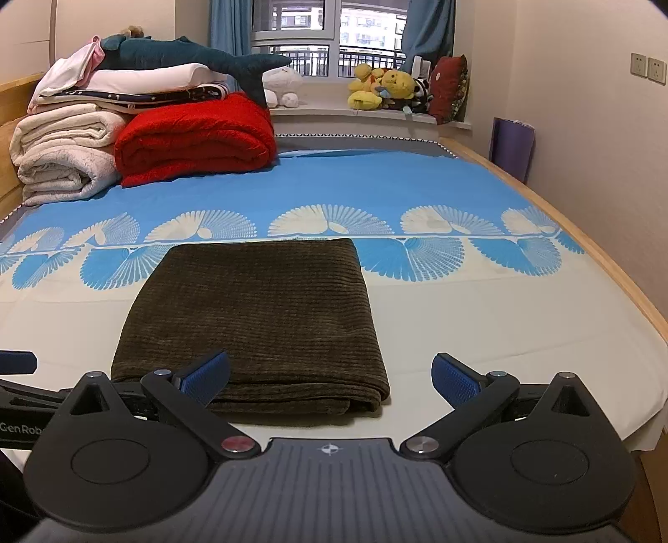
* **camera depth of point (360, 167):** 112.4 cm
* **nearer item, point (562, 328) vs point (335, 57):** Point (562, 328)
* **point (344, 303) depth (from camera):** 47.1 cm
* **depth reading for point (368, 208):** 83.9 cm
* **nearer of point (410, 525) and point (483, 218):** Point (410, 525)
